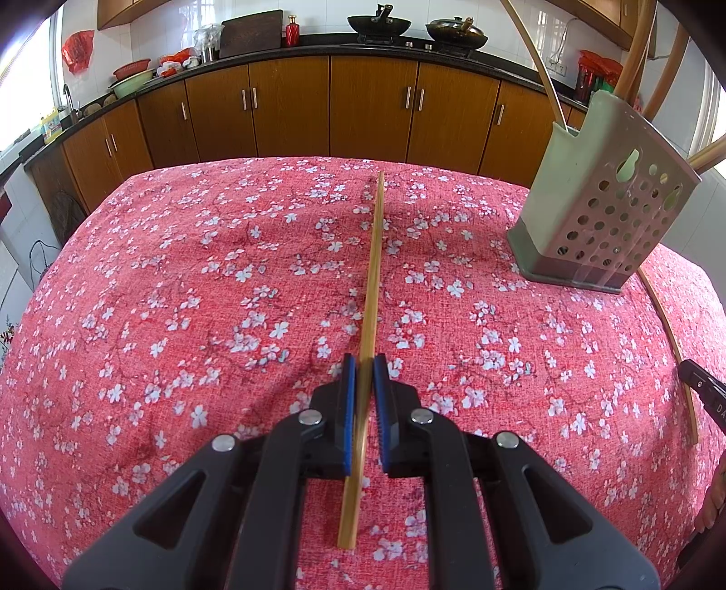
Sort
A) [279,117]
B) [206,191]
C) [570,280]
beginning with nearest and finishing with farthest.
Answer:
[570,280] → [206,191] → [279,117]

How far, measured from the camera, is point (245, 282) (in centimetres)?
15.5

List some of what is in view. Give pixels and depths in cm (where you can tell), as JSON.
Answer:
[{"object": "floral tablecloth", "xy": [181, 295], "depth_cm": 14.6}, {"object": "perforated grey utensil holder", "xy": [599, 204]}, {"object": "bamboo chopstick", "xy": [372, 290], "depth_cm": 14.7}]

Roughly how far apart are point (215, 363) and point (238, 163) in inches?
9.18

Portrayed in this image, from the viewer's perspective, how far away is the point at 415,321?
0.146m

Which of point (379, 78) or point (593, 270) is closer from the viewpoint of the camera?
point (593, 270)

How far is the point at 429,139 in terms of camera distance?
1123 millimetres

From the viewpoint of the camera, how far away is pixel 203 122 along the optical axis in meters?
1.051

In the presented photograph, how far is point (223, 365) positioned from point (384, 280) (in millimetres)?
100

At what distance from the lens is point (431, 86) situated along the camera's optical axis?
0.919 metres

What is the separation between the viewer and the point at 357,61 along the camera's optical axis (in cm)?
85.4

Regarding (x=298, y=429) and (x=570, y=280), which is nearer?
(x=298, y=429)

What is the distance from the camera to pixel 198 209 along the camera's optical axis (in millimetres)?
201

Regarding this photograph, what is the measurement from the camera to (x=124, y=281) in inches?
5.85

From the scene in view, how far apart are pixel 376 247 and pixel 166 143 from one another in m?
1.688

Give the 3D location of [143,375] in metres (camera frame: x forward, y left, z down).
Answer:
(0.111, 0.116, 0.042)

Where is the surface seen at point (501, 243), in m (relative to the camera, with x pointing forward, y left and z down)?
(0.195, -0.108, -0.041)

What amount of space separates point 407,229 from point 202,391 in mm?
165
